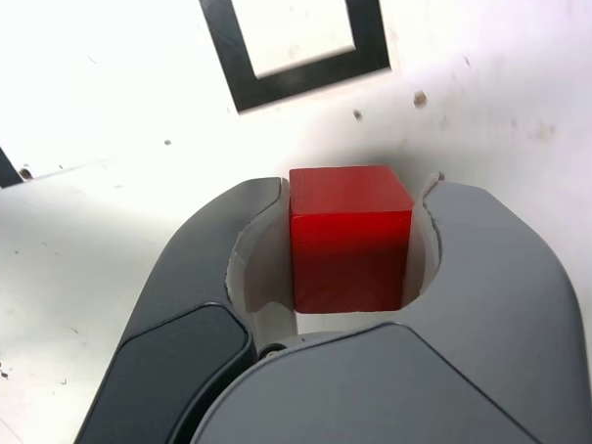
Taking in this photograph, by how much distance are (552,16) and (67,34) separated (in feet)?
0.919

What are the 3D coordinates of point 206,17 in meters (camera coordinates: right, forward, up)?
(-0.052, 0.217, 0.119)

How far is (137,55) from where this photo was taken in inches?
9.00

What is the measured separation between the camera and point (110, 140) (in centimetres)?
25.4

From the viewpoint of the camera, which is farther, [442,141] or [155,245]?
[155,245]

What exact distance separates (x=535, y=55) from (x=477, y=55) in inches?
1.30

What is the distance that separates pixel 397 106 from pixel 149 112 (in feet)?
0.520

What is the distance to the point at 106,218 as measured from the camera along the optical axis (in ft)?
0.927

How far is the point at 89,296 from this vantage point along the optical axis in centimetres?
31.9

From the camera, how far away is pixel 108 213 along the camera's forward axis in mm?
281

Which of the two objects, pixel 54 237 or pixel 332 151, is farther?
pixel 54 237

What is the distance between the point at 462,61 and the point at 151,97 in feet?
0.627

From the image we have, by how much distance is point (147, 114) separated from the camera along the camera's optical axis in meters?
0.245

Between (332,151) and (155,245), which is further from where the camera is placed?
(155,245)

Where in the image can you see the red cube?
(349,238)

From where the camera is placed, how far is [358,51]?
223 millimetres

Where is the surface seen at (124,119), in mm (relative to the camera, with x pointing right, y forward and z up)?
(-113, 247, 67)

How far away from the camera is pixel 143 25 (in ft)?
0.724
